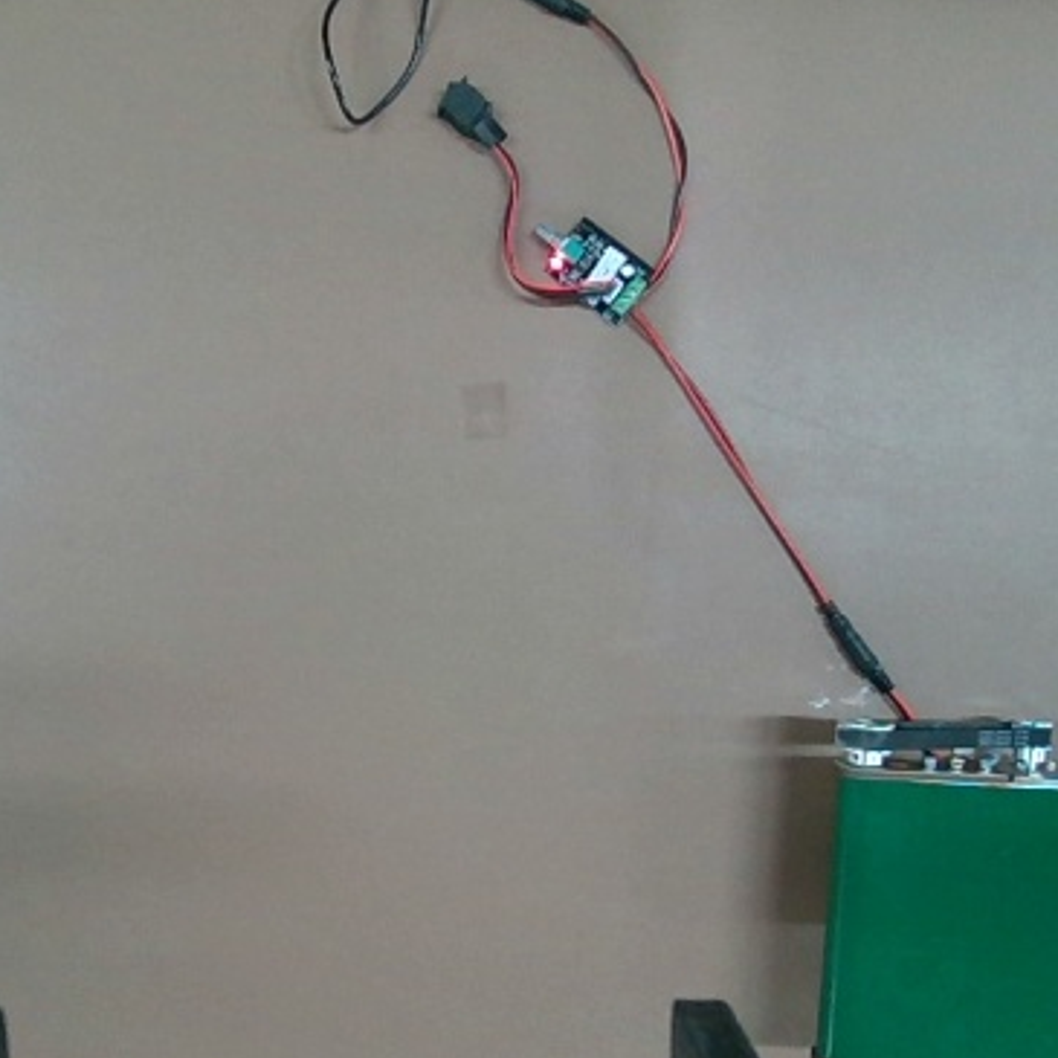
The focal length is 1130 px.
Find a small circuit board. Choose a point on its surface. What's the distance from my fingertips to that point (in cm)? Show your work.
Where the fingertips would meet: pixel (347, 1031), depth ~ 16.4 cm
Small circuit board: pixel (586, 259), depth ~ 59.1 cm
Forward = object depth - fingertip depth = 59.1 - 16.4 = 42.7 cm
Right of the fingertips ~ 9.9 cm
Down from the fingertips ~ -24.5 cm
Distance = sqrt(forward**2 + right**2 + down**2) = sqrt(42.7**2 + 9.9**2 + (-24.5)**2) = 50.2 cm
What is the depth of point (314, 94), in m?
0.591
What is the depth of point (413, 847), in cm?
62.6
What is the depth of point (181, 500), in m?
0.609
